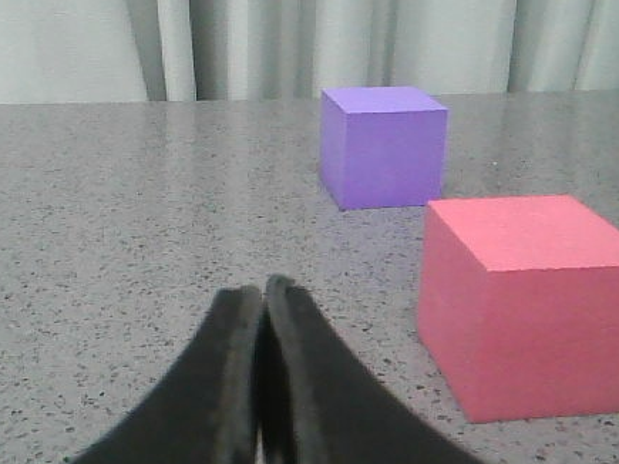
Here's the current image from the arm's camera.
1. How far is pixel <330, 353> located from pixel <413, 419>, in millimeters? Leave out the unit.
18
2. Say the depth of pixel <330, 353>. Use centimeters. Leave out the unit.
9.9
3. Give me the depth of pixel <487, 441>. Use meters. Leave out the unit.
0.250
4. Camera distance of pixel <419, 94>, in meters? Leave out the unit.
0.437
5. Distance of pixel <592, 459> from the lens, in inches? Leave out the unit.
9.7
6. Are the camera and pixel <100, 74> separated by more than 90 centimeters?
No
